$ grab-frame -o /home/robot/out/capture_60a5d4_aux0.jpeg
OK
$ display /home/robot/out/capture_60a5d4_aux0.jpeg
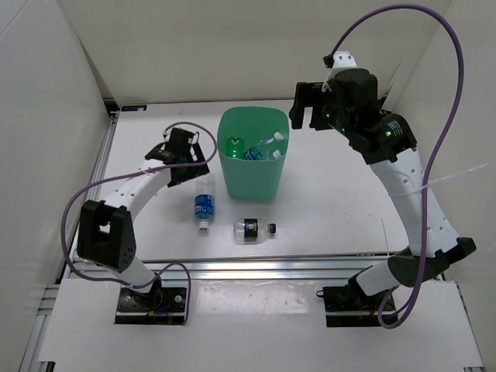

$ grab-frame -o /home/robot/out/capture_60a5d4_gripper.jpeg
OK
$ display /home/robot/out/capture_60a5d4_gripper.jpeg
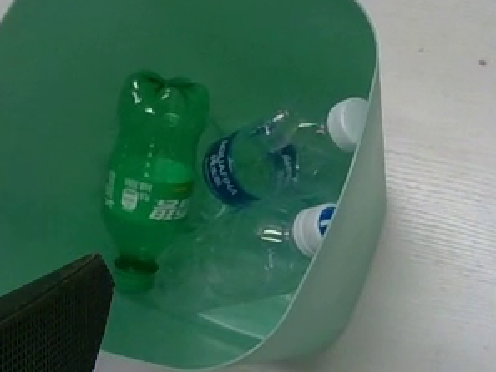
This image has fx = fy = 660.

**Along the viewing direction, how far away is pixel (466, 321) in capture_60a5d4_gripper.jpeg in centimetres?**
50.2 centimeters

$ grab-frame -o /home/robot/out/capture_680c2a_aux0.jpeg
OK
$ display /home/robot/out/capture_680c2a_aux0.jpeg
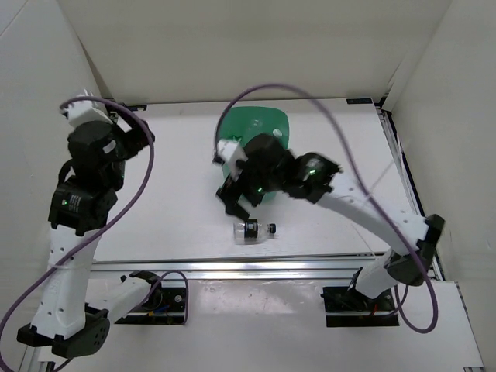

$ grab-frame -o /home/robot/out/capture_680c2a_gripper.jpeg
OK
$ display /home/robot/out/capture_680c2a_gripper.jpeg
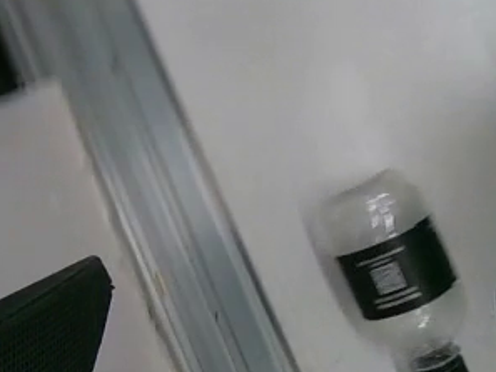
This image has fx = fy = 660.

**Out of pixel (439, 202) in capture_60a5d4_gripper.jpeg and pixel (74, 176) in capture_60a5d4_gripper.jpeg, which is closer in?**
pixel (74, 176) in capture_60a5d4_gripper.jpeg

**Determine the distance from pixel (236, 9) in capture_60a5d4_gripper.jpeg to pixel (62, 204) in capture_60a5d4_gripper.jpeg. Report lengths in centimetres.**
16.7 centimeters

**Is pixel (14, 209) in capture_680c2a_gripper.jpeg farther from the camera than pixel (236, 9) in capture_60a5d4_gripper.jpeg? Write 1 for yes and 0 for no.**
1

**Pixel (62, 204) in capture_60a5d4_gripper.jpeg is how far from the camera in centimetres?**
43.5 centimeters

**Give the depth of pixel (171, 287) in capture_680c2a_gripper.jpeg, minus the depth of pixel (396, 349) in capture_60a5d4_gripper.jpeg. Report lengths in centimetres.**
-6.9 centimeters

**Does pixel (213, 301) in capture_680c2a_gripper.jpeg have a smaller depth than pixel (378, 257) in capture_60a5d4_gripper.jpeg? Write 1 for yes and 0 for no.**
1

